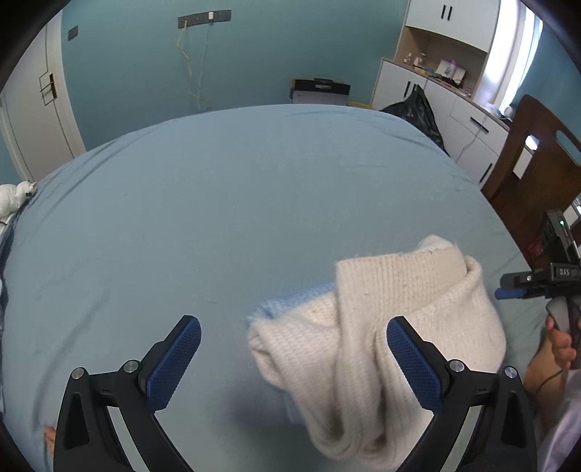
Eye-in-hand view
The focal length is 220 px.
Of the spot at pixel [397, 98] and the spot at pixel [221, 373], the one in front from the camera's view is the spot at pixel [221, 373].
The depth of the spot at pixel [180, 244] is 0.329 meters.
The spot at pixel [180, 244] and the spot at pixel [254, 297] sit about 0.156 meters from each other.
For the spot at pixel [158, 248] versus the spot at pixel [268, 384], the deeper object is the spot at pixel [158, 248].
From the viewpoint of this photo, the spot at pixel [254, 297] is 0.290 meters away.
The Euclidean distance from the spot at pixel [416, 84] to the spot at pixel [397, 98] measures 0.276 meters.
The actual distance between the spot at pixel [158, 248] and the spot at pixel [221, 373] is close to 0.223 meters.
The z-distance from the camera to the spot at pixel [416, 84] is 1.057 meters.
